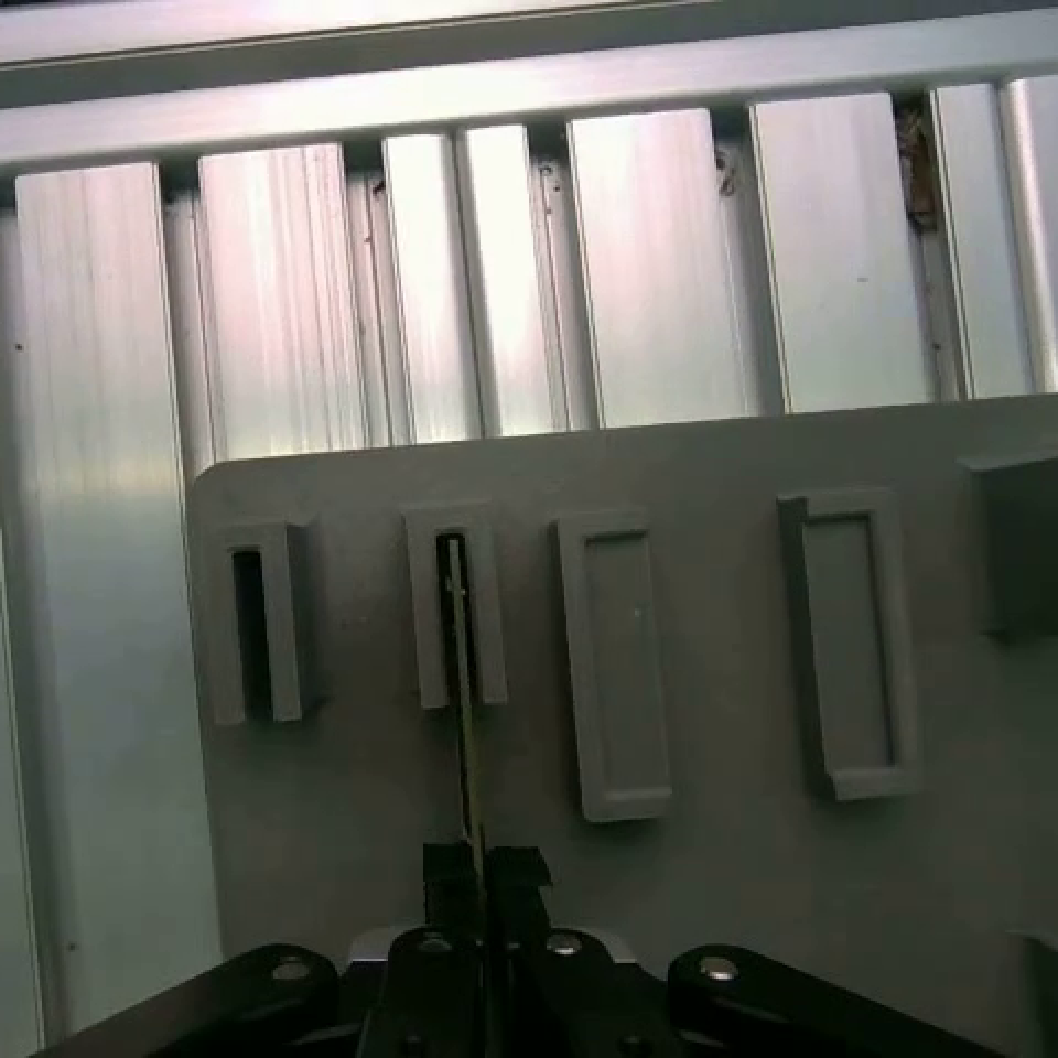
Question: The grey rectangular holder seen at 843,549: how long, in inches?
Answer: 2.3

